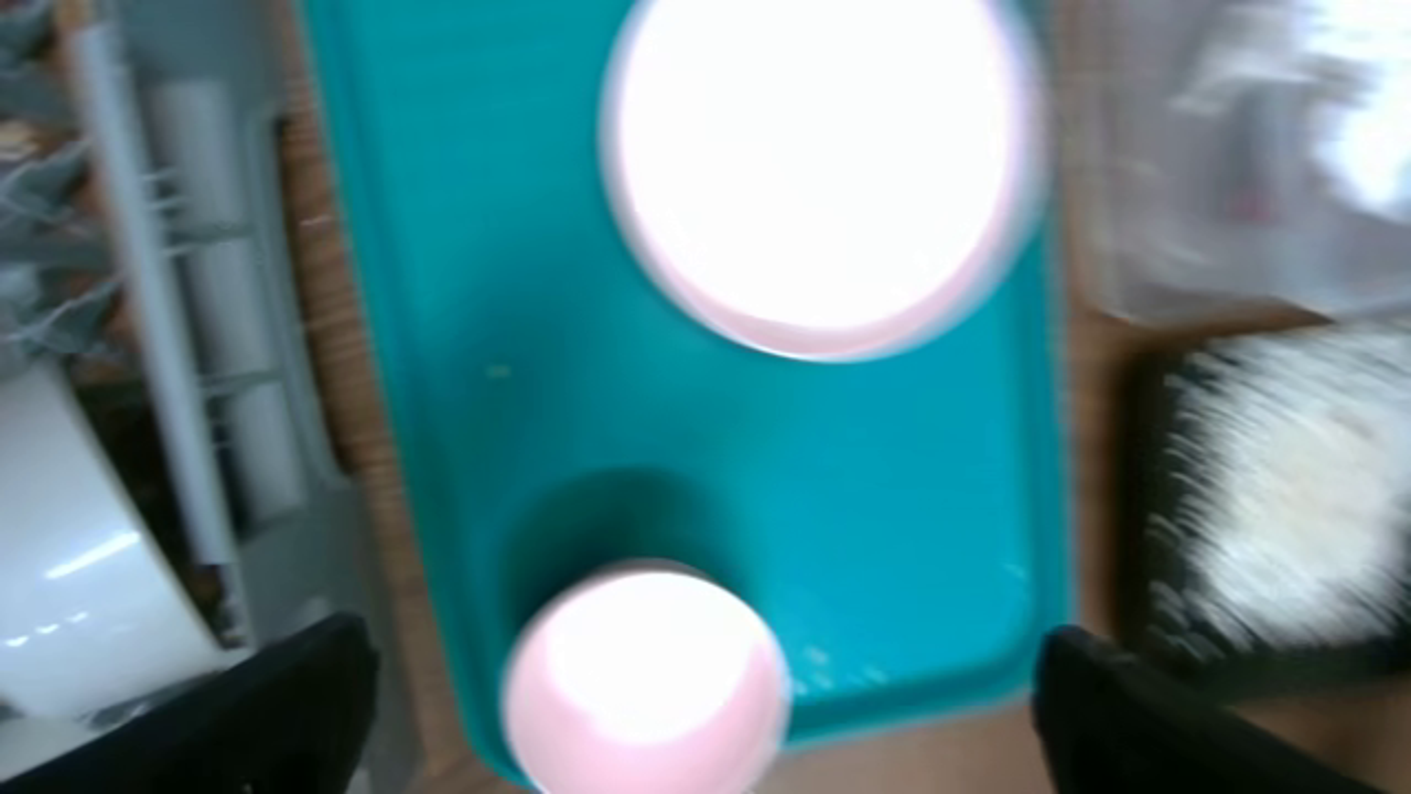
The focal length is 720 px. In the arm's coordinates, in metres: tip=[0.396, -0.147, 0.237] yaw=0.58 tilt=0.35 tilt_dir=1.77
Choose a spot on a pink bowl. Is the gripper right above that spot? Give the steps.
Pink bowl: at (644, 702)
Where the gripper would land: (637, 400)
Error right in the picture ≈ 0.002 m
Error up in the picture ≈ -0.136 m
Picture right, in the arm's axes = (cos(yaw), sin(yaw)) = (cos(0.58), sin(0.58)) = (0.836, 0.548)
Picture up, in the arm's axes = (-sin(yaw), cos(yaw)) = (-0.548, 0.836)
Move = error right × picture right + error up × picture up = 0.002 × (0.836, 0.548) + (-0.136) × (-0.548, 0.836) = (0.076, -0.113) m
Goal = tip + move = (0.396, -0.147) + (0.076, -0.113) = (0.472, -0.260) m
Length of the move = √(0.076² + (-0.113)²) = 0.136 m
Lined up (within 0.02 m)? 0.136 ≥ 0.02, so no
